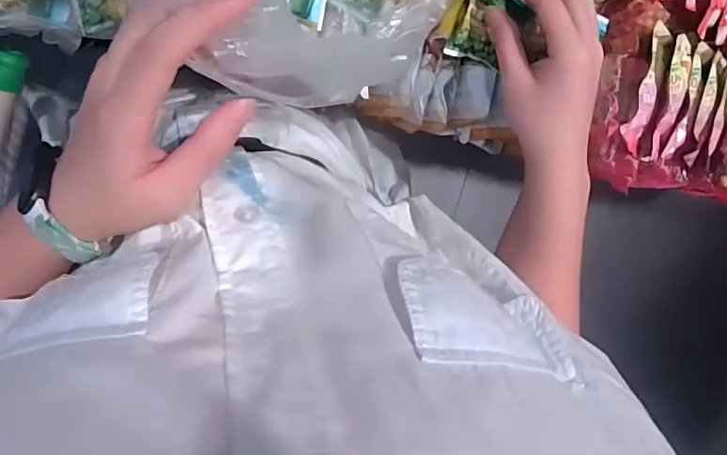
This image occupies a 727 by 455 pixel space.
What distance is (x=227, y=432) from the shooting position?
188 millimetres

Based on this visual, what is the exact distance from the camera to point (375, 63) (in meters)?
0.308

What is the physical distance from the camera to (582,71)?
1.174ft

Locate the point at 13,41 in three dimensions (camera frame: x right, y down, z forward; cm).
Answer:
(-28.2, -14.4, 38.6)

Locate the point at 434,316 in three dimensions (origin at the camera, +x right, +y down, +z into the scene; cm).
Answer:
(3.2, 4.0, 25.9)

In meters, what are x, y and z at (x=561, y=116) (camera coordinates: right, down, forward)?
(0.136, -0.071, 0.372)

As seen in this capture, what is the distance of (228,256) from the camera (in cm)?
28.2

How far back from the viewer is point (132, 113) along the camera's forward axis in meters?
0.215

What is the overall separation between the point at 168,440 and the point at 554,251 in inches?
12.54

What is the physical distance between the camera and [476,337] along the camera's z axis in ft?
0.859

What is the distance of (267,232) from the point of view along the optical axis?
0.291 m

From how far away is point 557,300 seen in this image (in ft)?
1.407

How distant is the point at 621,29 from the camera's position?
17.29 inches
